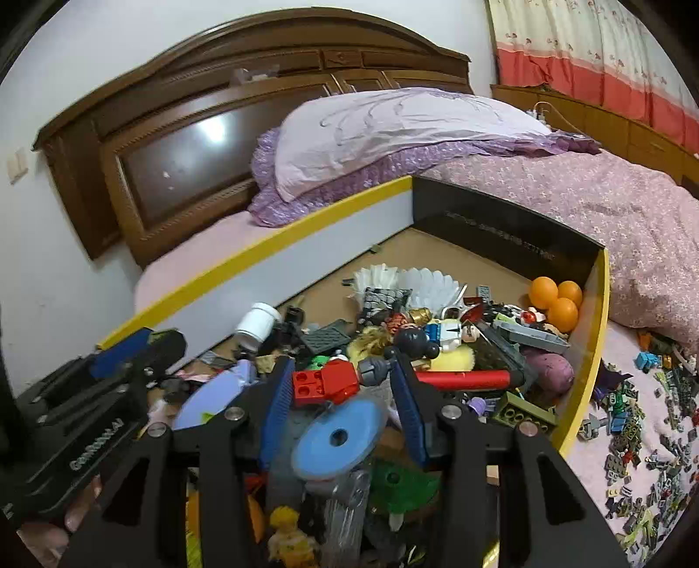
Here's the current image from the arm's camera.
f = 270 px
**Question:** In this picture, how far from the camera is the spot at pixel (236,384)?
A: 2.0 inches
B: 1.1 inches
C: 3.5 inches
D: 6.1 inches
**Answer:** D

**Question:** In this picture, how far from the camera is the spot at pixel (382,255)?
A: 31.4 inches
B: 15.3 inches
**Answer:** B

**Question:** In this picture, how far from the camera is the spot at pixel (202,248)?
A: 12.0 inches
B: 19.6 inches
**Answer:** B

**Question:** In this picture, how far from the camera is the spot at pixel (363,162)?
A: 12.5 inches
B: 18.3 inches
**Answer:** B

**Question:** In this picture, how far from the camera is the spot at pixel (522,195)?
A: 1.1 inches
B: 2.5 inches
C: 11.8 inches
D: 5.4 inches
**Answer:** C

